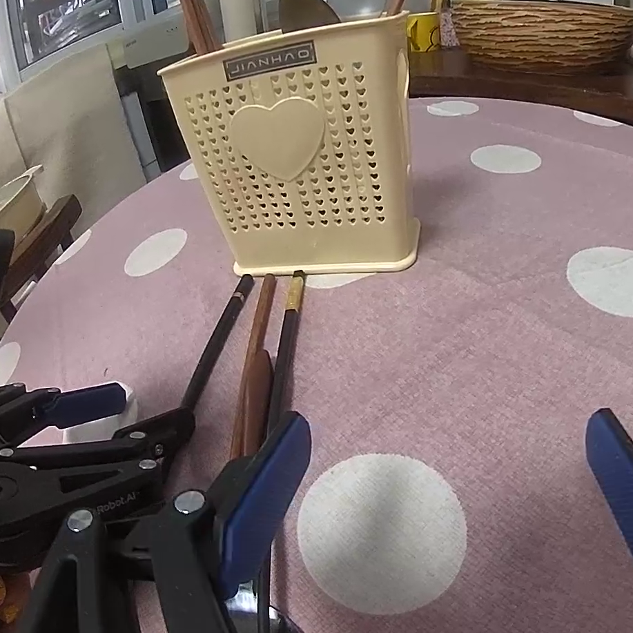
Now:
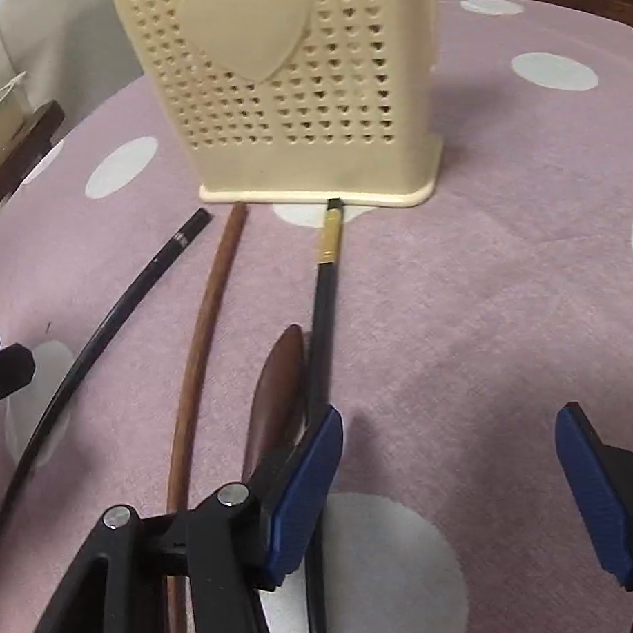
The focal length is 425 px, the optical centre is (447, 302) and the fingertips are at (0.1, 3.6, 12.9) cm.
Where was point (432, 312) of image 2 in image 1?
[422, 336]
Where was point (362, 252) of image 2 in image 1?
[368, 300]
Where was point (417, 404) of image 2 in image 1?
[416, 392]
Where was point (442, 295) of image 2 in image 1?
[428, 325]
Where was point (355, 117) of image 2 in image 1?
[357, 205]
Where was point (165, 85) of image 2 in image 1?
[213, 181]
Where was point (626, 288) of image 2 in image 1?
[564, 306]
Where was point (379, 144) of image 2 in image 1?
[374, 224]
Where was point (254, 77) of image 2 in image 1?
[284, 177]
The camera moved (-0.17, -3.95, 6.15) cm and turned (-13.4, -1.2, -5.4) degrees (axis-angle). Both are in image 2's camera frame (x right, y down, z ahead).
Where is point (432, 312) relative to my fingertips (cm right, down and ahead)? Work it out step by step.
Match in image 1: (422, 336)
Lens distortion: small
Without the rotation = (422, 336) rotated by (13.4, 1.2, 5.4) degrees = (432, 234)
Shift in y = 234 - 312 = -78 px
Pixels from centre = 234 - 302 = -68 px
Depth = (focal length * move down - pixels from centre * move ahead) / shift = (425 * (-3.95) - (-68) * 6.15) / (-78) = (-1678.75 - (-418.2)) / (-78) = -1260.55 / (-78) = 16.2 cm
Right of the camera = (x - centre x) * depth / focal length = (432 - 447) * 16.2 / 425 = -0.6 cm
Down from the camera = (y - centre y) * depth / focal length = (312 - 302) * 16.2 / 425 = 0.4 cm
Offset = (right, down, depth) - fingertips = (-0.6, 0.4, 16.2) - (0.1, 3.6, 12.9) = (-0.7, -3.2, 3.3) cm
Between the fingers? no
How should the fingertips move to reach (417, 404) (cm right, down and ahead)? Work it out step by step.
Match in image 1: (416, 392)
Lens distortion: small
Without the rotation = (416, 392) rotated by (13.4, 1.2, 5.4) degrees = (422, 289)
Shift in y = 289 - 404 = -115 px
Pixels from centre = 289 - 302 = -13 px
Depth = (focal length * move down - pixels from centre * move ahead) / shift = (425 * (-3.95) - (-13) * 6.15) / (-115) = (-1678.75 - (-79.95)) / (-115) = -1598.8 / (-115) = 13.9 cm
Right of the camera = (x - centre x) * depth / focal length = (417 - 447) * 13.9 / 425 = -1.0 cm
Down from the camera = (y - centre y) * depth / focal length = (404 - 302) * 13.9 / 425 = 3.3 cm
Offset = (right, down, depth) - fingertips = (-1.0, 3.3, 13.9) - (0.1, 3.6, 12.9) = (-1.1, -0.3, 1.0) cm
Between the fingers? maybe
